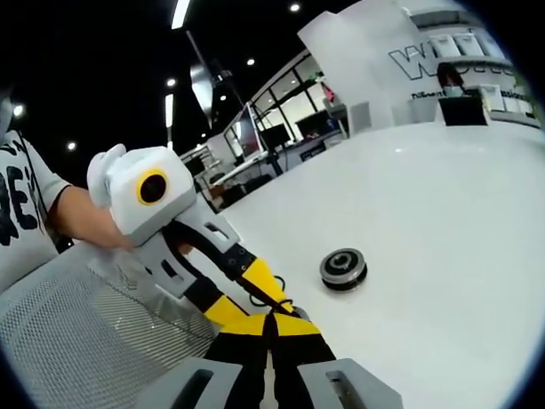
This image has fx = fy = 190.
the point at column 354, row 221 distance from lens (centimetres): 24
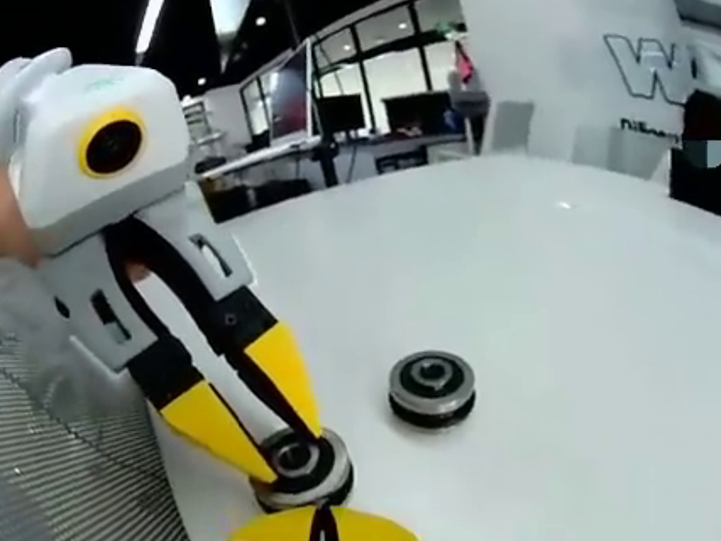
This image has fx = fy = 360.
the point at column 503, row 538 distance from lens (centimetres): 10
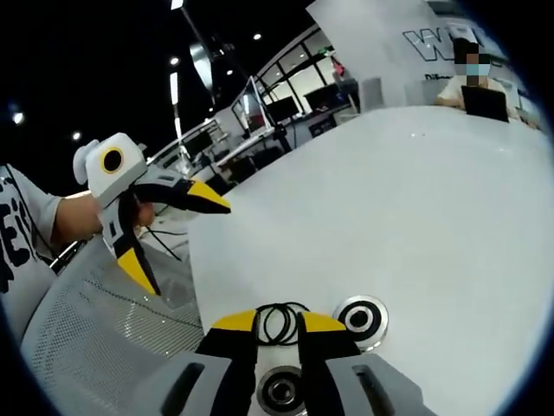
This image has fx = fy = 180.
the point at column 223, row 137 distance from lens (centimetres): 423
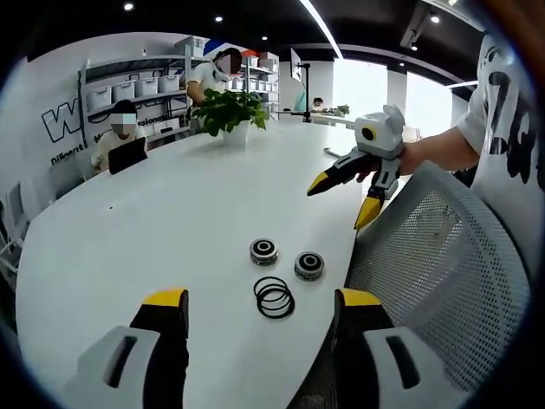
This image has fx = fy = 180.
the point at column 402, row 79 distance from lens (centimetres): 312
